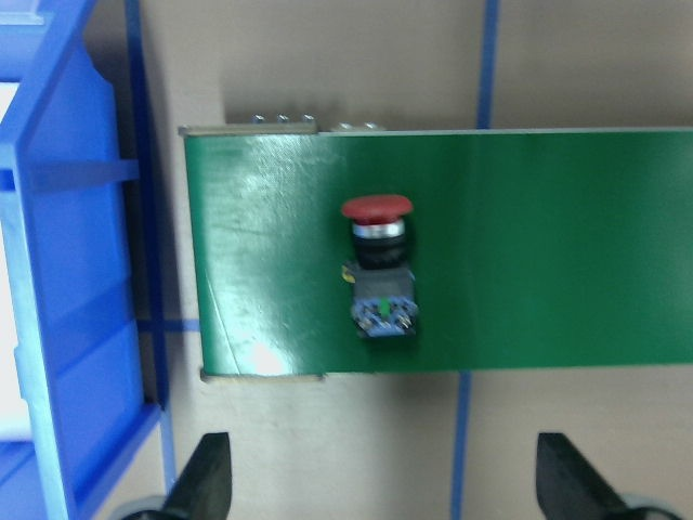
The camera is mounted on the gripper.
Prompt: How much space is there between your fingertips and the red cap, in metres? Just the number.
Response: 0.151

